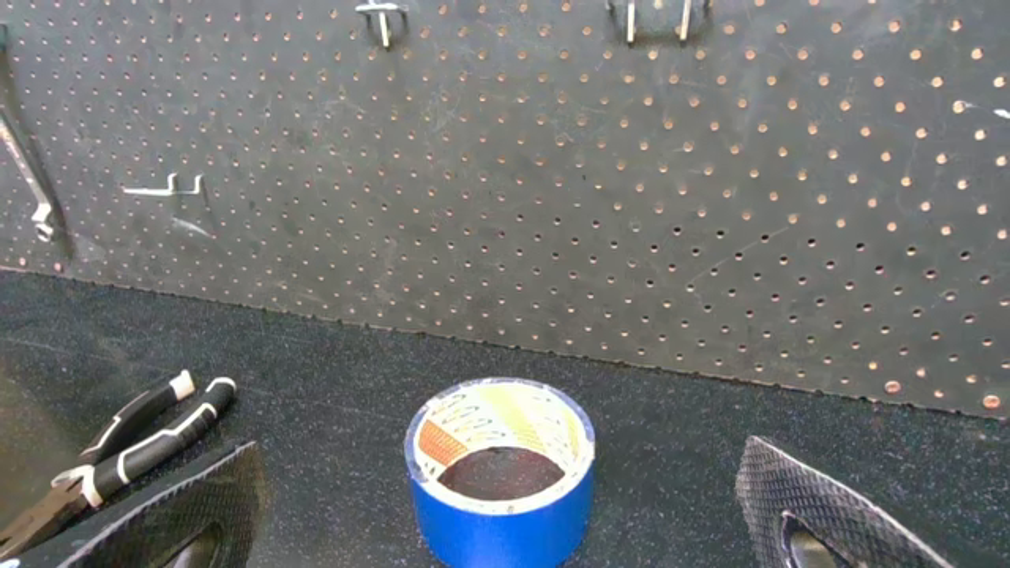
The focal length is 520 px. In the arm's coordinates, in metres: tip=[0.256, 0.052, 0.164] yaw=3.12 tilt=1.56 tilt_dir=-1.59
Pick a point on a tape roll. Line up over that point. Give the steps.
Tape roll: pixel (501, 472)
Going straight down, the gripper lands: below the picture
Error right in the picture ≈ -0.007 m
Error up in the picture ≈ 0.138 m
Picture right, in the arm's axes = (cos(yaw), sin(yaw)) = (cos(3.12), sin(3.12)) = (-1.000, 0.022)
Picture up, in the arm's axes = (-sin(yaw), cos(yaw)) = (-0.022, -1.000)
Move = error right × picture right + error up × picture up = -0.007 × (-1.000, 0.022) + 0.138 × (-0.022, -1.000) = (0.004, -0.138) m
Target = tip + move = (0.256, 0.052) + (0.004, -0.138) = (0.260, -0.086) m
Distance to move = √(0.004² + (-0.138)²) = 0.138 m
Lined up already (within 0.02 m)? 0.138 ≥ 0.02, so no
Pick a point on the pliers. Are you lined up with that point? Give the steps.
Pliers: pixel (155, 450)
Going straight down, the gripper lands: below the picture
Error right in the picture ≈ -0.213 m
Error up in the picture ≈ 0.144 m
Picture right, in the arm's axes = (cos(yaw), sin(yaw)) = (cos(3.12), sin(3.12)) = (-1.000, 0.022)
Picture up, in the arm's axes = (-sin(yaw), cos(yaw)) = (-0.022, -1.000)
Move = error right × picture right + error up × picture up = -0.213 × (-1.000, 0.022) + 0.144 × (-0.022, -1.000) = (0.210, -0.149) m
Target = tip + move = (0.256, 0.052) + (0.210, -0.149) = (0.466, -0.097) m
Distance to move = √(0.210² + (-0.149)²) = 0.257 m
Lined up (within 0.02 m)? 0.257 ≥ 0.02, so no
